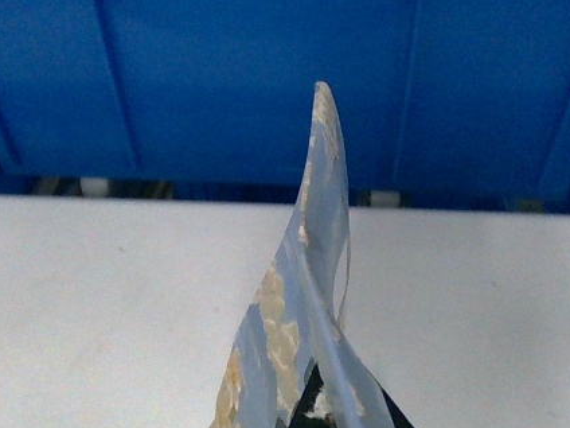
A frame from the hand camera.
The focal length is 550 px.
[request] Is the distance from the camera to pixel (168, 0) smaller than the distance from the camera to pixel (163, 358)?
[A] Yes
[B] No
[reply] [B]
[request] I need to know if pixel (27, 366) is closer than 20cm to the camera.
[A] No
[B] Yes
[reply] [A]
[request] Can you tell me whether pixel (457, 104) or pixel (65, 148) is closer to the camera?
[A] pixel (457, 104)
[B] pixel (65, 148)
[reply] [A]
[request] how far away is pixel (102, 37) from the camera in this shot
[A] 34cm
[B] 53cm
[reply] [A]
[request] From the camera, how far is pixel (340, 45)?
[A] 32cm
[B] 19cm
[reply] [A]
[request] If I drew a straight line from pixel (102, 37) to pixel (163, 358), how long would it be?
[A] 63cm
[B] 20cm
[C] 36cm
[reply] [B]
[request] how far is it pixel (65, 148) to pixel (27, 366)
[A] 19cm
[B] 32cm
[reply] [A]
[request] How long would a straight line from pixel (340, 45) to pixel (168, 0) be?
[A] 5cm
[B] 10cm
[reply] [B]
